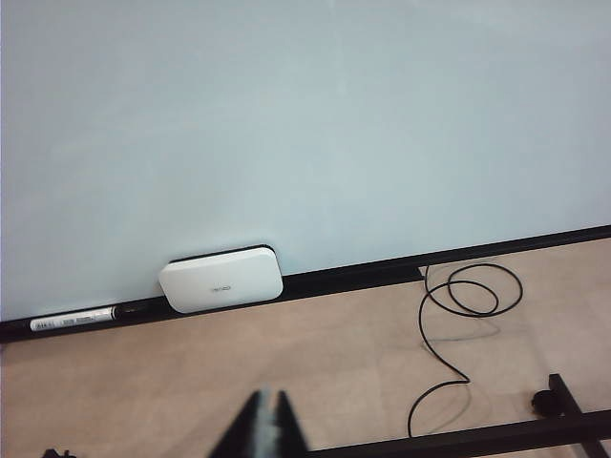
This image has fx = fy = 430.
What is the depth value of the surface at (394, 128)? No need to be exact.
The camera is 41 cm from the surface at (394, 128).

Measure the surface at (394, 128) to the surface at (389, 265), straight line. No need to be exact.
About 16 cm.

camera to the surface at (112, 335) longer than camera to the surface at (493, 323)?
yes

Which is the more distant of the surface at (389, 265) and the surface at (437, 364)?
The surface at (437, 364) is further away.

Straight-line distance, the surface at (493, 323) to the surface at (519, 32)? No need to be exact.
About 105 cm, straight-line.

